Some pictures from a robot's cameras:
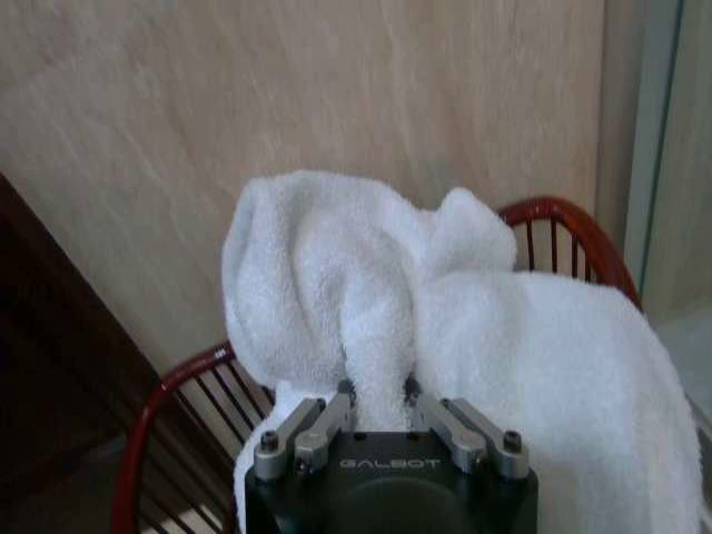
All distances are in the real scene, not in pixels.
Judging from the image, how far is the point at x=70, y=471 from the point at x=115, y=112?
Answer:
59.3cm
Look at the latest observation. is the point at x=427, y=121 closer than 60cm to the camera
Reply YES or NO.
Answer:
YES
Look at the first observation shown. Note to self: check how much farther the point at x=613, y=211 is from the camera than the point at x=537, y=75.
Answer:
5.4cm
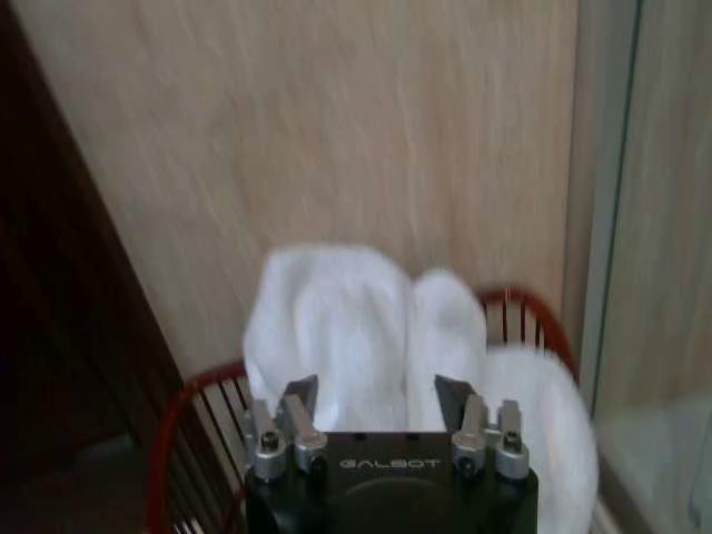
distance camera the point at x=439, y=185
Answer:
42.4cm
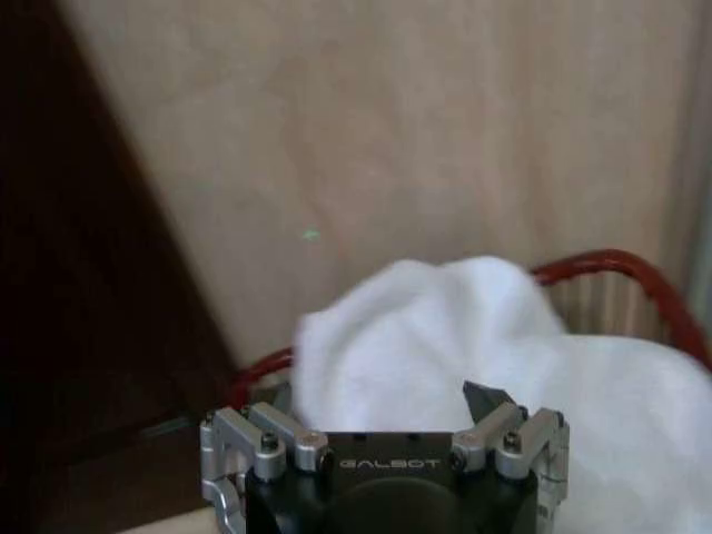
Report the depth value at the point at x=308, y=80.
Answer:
33.6cm
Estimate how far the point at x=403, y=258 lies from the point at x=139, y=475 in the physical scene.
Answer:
66.9cm
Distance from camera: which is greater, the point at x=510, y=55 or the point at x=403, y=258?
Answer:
the point at x=403, y=258
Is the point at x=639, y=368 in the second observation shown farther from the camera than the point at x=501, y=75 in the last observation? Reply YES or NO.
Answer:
YES
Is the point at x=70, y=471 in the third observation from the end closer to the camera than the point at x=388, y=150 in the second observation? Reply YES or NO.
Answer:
NO
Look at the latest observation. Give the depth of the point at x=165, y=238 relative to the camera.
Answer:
37.0cm
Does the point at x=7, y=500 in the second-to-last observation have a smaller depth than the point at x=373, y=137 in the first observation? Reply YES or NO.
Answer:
NO
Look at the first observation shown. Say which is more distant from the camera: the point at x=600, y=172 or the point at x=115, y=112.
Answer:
the point at x=600, y=172
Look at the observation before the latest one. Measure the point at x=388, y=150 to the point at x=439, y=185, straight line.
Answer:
7.0cm
